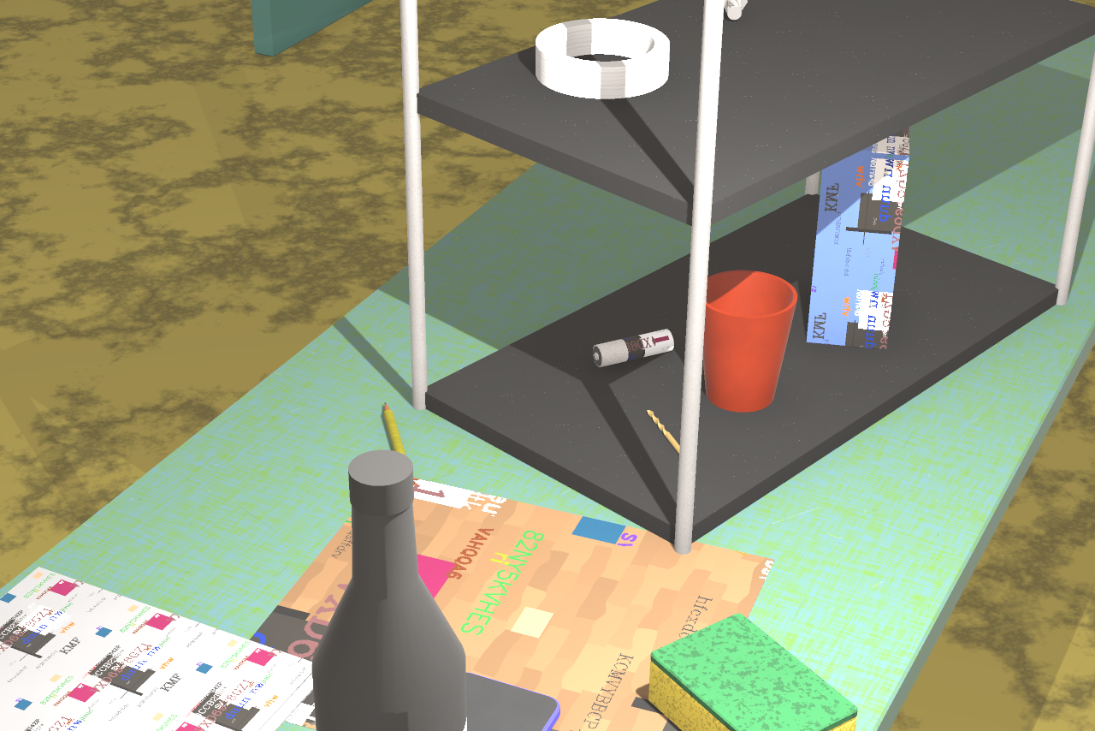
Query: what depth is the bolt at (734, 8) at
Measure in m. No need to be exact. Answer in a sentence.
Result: Relative to the camera, the bolt at (734, 8) sits at a depth of 1.5 m.
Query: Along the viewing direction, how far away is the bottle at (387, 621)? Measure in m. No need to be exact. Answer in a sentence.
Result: The z-distance from the camera to the bottle at (387, 621) is 0.9 m.
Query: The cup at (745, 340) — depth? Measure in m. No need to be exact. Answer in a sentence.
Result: Relative to the camera, the cup at (745, 340) sits at a depth of 1.4 m.
